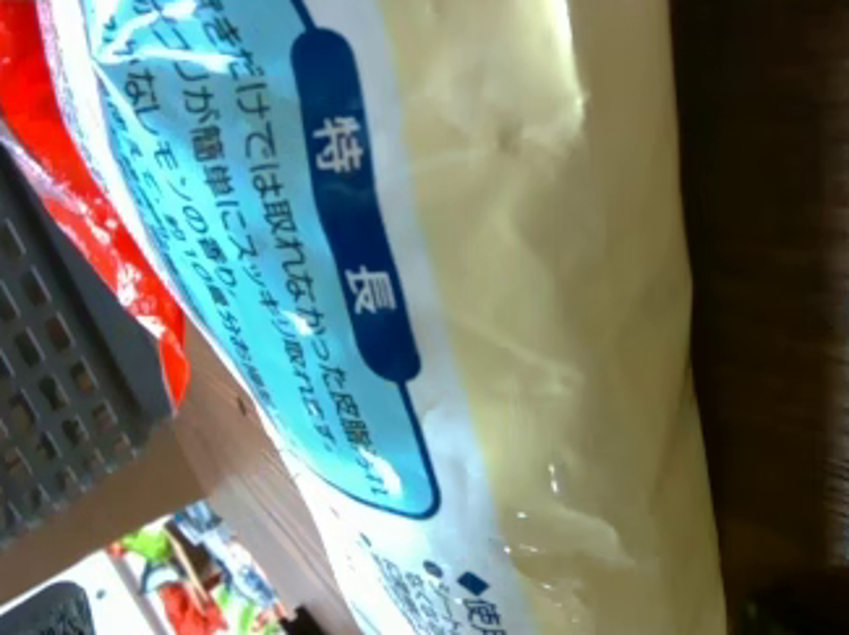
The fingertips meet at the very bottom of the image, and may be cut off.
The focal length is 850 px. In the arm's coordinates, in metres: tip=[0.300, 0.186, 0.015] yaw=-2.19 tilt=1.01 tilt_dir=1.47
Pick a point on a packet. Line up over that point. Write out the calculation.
Packet: pixel (359, 24)
Spot straight below the gripper: (416, 624)
Gap right in the picture ≈ -0.016 m
Gap up in the picture ≈ 0.064 m
Picture right, in the arm's axes = (cos(yaw), sin(yaw)) = (cos(-2.19), sin(-2.19)) = (-0.580, -0.814)
Picture up, in the arm's axes = (-sin(yaw), cos(yaw)) = (0.814, -0.580)
Move = gap right × picture right + gap up × picture up = -0.016 × (-0.580, -0.814) + 0.064 × (0.814, -0.580) = (0.061, -0.024) m
Goal = tip + move = (0.300, 0.186) + (0.061, -0.024) = (0.361, 0.162) m
Length of the move = √(0.061² + (-0.024)²) = 0.066 m
Lined up already (within 0.02 m)? 0.066 ≥ 0.02, so no
